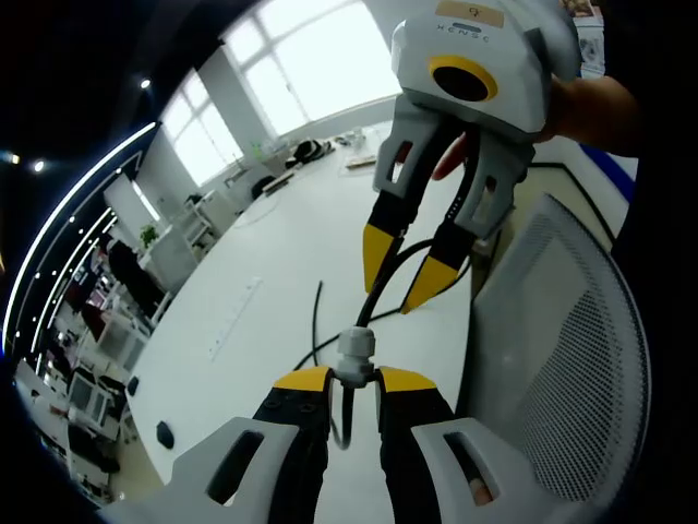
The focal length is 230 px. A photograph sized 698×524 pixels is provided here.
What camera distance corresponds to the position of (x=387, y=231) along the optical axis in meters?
0.134

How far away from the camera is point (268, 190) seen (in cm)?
125.1

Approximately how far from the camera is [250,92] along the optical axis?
185.2 centimetres

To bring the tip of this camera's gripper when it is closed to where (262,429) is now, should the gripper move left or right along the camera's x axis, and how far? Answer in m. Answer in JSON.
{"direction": "left", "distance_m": 0.030}

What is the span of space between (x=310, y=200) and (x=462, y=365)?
32.76 inches

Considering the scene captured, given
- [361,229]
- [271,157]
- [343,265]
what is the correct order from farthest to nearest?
1. [271,157]
2. [361,229]
3. [343,265]

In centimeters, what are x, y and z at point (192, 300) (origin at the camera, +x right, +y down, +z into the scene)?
(-64.7, 15.0, 75.7)

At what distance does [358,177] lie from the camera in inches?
35.85

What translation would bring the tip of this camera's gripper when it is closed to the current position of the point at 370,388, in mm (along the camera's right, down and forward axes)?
(23, 139, 214)

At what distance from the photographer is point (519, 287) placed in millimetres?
238

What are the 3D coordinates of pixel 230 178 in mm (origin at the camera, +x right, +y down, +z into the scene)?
(-1640, -1137, 2629)

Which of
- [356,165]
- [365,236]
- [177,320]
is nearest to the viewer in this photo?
[365,236]

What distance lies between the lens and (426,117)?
0.346 ft

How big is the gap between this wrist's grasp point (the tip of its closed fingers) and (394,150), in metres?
0.126

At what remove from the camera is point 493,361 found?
258mm

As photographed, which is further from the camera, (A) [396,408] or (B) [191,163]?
(B) [191,163]

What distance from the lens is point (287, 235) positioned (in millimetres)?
786

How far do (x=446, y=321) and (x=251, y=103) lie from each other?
279.4cm

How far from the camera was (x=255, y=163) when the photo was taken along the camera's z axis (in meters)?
2.496

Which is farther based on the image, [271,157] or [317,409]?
[271,157]

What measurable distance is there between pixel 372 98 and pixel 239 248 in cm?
184.7

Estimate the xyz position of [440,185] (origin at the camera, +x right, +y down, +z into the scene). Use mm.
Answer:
(270, -244, 654)

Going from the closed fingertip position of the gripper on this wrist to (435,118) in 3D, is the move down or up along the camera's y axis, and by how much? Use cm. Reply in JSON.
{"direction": "up", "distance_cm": 13.9}

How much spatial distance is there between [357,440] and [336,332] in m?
0.210

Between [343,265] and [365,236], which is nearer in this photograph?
[365,236]

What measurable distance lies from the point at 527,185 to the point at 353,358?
2260 mm

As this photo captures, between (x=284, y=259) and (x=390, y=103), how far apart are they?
1.861m
